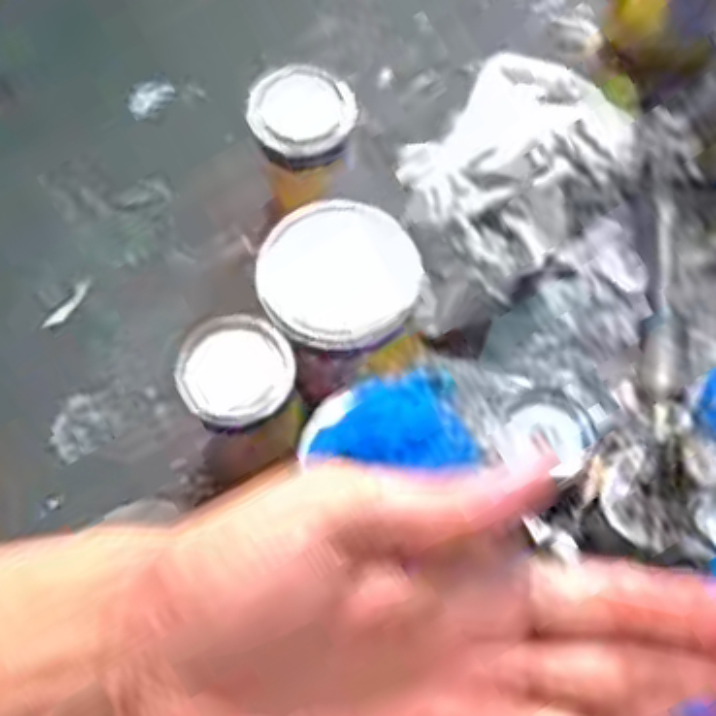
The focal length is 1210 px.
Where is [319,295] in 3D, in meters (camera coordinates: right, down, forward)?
(-0.025, -0.041, 0.791)

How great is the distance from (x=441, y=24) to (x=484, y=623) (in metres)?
0.77

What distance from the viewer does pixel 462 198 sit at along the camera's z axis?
0.90 meters

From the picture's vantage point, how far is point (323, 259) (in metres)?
0.79

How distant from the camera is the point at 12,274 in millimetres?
947

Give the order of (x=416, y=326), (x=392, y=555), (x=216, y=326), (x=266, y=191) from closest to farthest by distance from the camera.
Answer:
1. (x=392, y=555)
2. (x=216, y=326)
3. (x=416, y=326)
4. (x=266, y=191)

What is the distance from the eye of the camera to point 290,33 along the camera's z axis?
1037mm

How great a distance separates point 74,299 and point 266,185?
0.17 meters

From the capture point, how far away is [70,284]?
3.101 ft

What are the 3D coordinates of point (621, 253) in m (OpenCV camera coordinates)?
(0.209, -0.083, 0.944)

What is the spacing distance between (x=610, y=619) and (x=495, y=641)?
33 millimetres

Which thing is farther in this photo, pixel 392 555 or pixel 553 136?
pixel 553 136

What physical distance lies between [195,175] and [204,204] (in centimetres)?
2.8

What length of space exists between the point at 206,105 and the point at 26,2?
0.590 feet

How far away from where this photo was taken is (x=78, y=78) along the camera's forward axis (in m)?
1.02

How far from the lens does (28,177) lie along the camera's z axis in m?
0.98

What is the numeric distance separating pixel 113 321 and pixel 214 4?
302 millimetres

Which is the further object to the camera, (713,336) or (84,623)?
(713,336)

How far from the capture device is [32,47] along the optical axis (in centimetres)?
102.4

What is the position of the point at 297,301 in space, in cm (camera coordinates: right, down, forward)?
(-3.9, -3.7, 79.3)

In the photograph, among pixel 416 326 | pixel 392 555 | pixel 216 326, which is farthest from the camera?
pixel 416 326

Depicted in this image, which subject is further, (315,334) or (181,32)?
(181,32)

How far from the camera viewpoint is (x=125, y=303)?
3.086 ft
